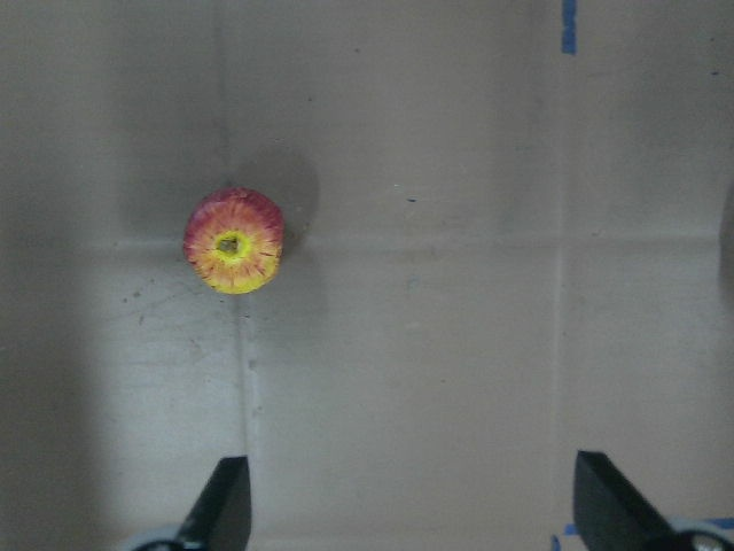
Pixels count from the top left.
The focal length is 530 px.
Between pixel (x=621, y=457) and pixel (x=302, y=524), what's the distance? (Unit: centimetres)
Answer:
26.2 cm.
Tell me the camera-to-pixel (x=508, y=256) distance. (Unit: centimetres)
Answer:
40.1 cm.
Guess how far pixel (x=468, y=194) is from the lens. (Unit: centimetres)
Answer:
39.4 cm.
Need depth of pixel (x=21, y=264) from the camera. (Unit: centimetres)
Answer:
39.7 cm.
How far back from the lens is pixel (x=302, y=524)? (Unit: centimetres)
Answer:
42.9 cm.
